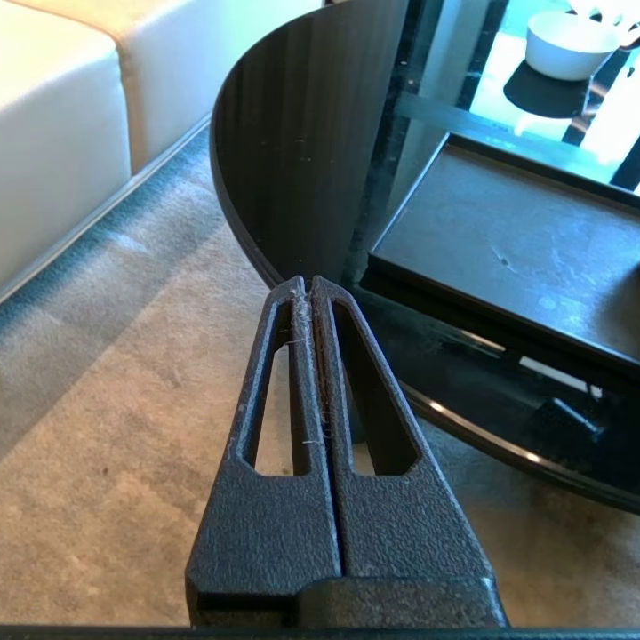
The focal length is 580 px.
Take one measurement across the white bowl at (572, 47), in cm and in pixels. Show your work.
Actual size ≈ 10.5 cm
Edge pixels: (527, 39), (609, 55)
Size in the image = √((609 − 527)² + (55 − 39)²) = 84 px
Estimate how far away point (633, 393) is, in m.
0.459
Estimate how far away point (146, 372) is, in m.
0.989
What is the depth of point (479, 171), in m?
0.633
